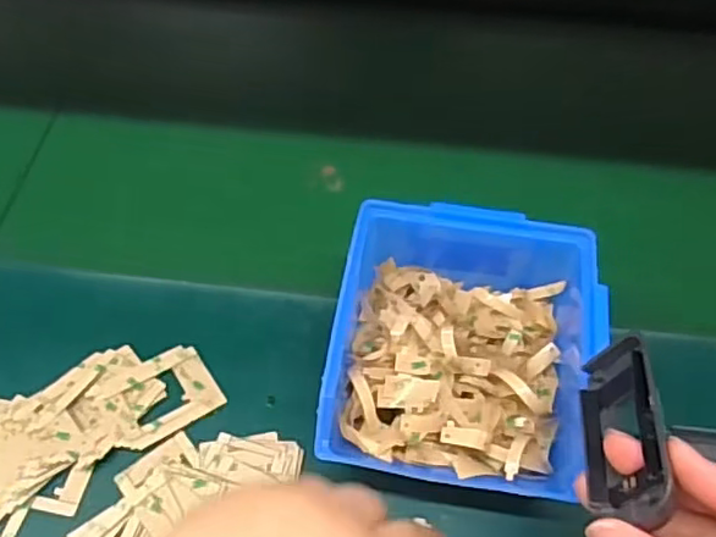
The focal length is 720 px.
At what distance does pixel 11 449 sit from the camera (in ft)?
1.17

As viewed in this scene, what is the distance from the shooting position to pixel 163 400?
37.7 centimetres

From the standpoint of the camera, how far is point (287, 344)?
1.302 feet

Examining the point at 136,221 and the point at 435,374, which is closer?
the point at 435,374

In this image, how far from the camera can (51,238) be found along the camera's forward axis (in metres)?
0.46

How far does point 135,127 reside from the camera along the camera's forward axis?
496 mm

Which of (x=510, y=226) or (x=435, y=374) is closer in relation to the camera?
(x=435, y=374)

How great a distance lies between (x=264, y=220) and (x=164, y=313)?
0.10m

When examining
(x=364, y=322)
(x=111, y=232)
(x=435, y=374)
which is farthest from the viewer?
(x=111, y=232)

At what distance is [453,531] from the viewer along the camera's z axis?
0.34 metres

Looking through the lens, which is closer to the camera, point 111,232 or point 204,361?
point 204,361

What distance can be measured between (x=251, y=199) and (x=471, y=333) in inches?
7.02

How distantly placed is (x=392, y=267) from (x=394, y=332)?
5.1cm

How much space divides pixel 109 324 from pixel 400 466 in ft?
0.60

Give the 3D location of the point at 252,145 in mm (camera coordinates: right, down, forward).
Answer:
(-73, -85, 498)

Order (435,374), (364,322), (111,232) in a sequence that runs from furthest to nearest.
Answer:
(111,232)
(364,322)
(435,374)

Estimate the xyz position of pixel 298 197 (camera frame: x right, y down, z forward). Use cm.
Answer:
(-3.9, -4.7, 47.4)

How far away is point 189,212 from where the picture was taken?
472mm

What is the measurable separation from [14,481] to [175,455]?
0.253 feet

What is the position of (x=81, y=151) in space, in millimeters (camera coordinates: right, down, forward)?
(-186, -78, 483)

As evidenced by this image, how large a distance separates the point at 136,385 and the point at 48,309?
0.07 meters

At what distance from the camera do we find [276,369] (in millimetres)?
390

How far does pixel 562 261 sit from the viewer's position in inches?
15.01
